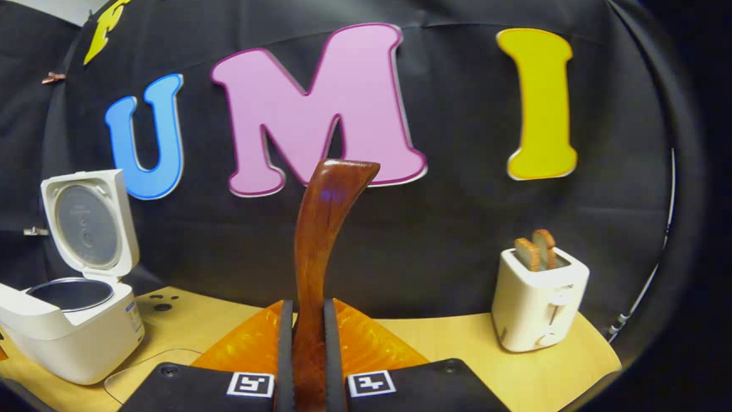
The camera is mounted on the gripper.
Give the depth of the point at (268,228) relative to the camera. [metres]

0.520m

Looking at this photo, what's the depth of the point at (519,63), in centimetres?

37.1cm

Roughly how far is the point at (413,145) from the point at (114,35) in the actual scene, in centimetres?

95.9cm

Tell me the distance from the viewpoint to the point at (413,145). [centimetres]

44.3cm

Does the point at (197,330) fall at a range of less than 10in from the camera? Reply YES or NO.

NO

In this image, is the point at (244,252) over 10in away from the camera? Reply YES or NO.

YES

